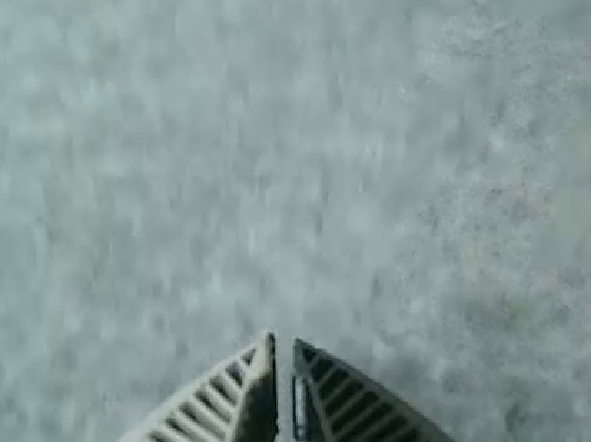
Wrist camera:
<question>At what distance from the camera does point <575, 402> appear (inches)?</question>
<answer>roughly 6.6 inches</answer>
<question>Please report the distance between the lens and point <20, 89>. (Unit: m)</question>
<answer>roughly 0.222 metres</answer>
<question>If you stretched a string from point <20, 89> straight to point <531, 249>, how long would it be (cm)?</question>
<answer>roughly 17.1 centimetres</answer>
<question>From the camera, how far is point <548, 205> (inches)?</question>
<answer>roughly 8.0 inches</answer>
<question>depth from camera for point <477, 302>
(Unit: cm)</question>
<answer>roughly 18.2 centimetres</answer>
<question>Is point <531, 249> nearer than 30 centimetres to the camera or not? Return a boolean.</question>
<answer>true</answer>
